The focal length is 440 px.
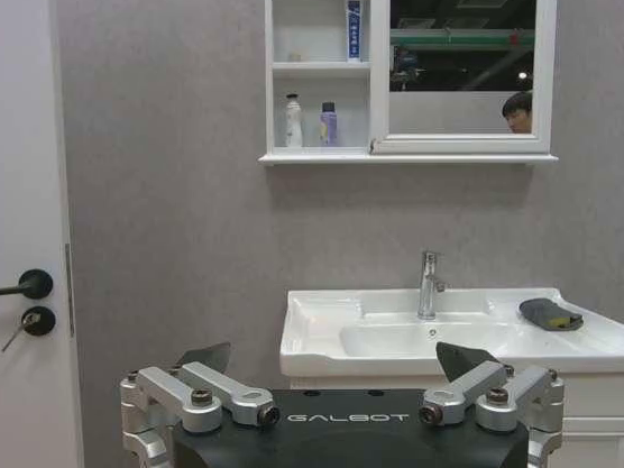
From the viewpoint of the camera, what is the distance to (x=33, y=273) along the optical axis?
0.743 metres

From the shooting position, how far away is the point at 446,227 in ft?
4.292

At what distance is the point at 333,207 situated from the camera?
4.287 feet

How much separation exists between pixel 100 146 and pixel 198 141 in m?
0.292

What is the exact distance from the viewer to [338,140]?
1.290 m

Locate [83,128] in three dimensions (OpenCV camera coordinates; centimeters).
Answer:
(-67.3, -31.1, 130.1)

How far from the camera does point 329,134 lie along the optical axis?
3.945 ft

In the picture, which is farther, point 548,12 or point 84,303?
point 84,303

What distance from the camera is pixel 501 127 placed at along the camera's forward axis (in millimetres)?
1215

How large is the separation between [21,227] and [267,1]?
0.829 metres

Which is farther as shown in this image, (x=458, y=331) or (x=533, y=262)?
(x=533, y=262)

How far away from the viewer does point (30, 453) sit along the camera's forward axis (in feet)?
2.541

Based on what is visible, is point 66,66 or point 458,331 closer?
point 458,331

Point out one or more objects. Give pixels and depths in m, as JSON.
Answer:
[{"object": "cleanser", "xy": [293, 122], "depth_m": 1.219}, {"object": "towel", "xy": [550, 313], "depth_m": 1.130}, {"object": "shampoo", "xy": [330, 125], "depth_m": 1.202}]

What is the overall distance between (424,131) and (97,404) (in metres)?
1.299

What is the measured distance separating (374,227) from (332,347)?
455 mm

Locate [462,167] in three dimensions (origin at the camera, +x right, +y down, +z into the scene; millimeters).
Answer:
(440, -193, 1293)

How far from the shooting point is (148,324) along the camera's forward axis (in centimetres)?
134.8
